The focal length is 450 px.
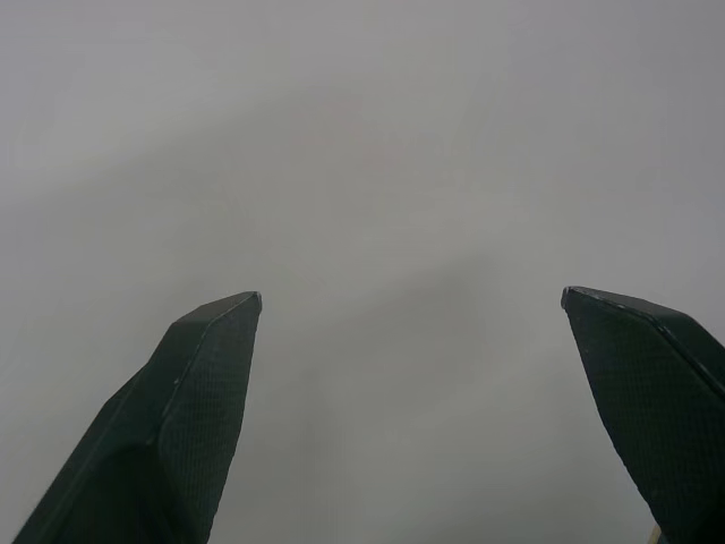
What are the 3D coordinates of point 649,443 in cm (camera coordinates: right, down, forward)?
(4.6, 2.7, 7.1)

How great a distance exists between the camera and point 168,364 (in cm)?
6.5

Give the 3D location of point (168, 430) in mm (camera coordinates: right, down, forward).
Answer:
(-25, 20, 58)

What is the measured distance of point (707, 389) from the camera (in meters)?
0.062

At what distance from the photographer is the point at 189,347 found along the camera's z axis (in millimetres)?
68

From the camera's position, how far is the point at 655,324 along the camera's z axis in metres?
0.070

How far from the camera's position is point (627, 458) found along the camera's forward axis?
0.078 metres

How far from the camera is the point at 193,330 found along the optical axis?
72 mm

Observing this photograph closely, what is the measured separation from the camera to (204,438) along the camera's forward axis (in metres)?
0.066

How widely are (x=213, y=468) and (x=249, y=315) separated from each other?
0.033 m

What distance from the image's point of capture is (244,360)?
3.49 inches

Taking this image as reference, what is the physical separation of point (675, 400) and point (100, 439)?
8.0 cm

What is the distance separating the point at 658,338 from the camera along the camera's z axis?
2.70 inches

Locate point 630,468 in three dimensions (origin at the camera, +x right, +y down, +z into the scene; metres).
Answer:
(0.046, 0.034, 0.077)
